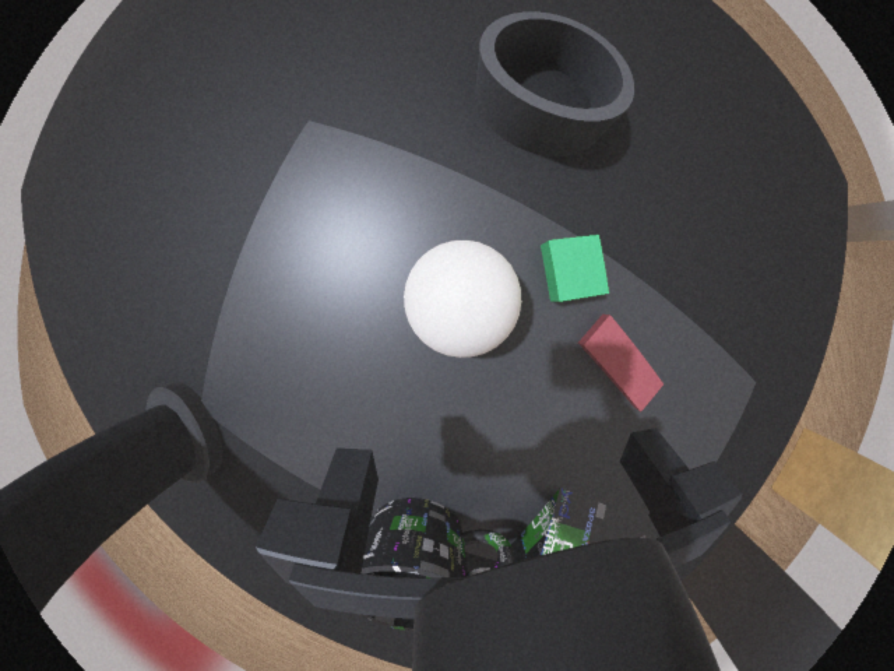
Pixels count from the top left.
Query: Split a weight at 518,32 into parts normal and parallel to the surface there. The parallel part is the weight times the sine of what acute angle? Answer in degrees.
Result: 90
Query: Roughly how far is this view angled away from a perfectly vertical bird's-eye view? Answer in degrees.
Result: 7
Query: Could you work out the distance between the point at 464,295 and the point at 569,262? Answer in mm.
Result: 74
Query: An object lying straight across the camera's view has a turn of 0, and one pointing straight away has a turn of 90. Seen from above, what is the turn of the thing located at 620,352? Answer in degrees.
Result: 43
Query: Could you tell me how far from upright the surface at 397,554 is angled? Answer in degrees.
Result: 3
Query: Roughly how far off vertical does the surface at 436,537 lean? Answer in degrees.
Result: 4
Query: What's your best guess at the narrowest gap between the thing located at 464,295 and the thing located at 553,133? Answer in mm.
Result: 76
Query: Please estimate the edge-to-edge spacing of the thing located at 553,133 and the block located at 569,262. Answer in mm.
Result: 57
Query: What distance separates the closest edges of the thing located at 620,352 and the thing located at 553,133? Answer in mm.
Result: 104
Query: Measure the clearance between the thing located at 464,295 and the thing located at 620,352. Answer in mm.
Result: 51
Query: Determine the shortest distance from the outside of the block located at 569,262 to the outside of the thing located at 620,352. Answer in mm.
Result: 14
